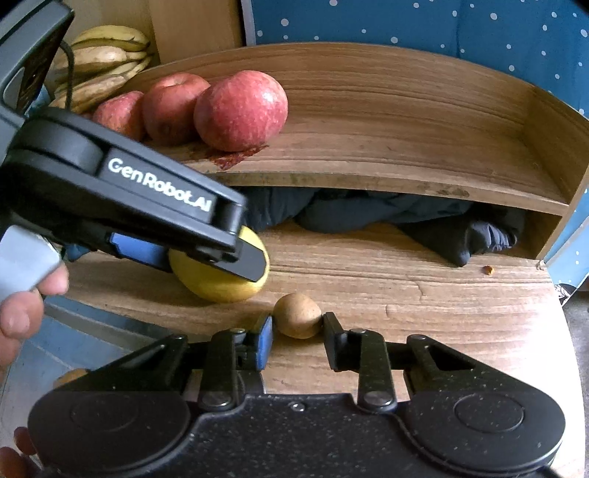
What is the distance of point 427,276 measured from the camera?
0.189 meters

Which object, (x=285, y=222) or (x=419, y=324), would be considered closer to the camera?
(x=419, y=324)

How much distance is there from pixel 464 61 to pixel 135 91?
0.311 metres

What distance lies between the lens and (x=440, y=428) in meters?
0.042

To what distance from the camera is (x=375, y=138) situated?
0.629 feet

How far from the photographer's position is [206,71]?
20.9 centimetres

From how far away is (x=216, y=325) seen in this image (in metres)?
0.175

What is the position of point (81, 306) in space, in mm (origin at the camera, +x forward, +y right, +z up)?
(169, -175, -43)

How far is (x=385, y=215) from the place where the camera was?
0.207 m

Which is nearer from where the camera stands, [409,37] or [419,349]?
[419,349]

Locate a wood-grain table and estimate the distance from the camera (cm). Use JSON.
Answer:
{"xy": [423, 290], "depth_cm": 18.1}

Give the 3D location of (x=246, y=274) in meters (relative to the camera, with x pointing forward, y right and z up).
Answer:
(0.135, -0.025, -0.010)

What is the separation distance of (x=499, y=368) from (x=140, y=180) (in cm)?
21.2

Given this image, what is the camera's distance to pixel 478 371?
60 millimetres

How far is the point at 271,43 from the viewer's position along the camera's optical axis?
197 millimetres

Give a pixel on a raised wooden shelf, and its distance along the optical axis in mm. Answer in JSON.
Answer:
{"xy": [405, 146], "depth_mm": 183}

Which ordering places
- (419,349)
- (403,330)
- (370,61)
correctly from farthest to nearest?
(370,61) > (403,330) > (419,349)

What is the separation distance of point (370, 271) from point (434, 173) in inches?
3.31

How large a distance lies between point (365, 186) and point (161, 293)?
0.552ft
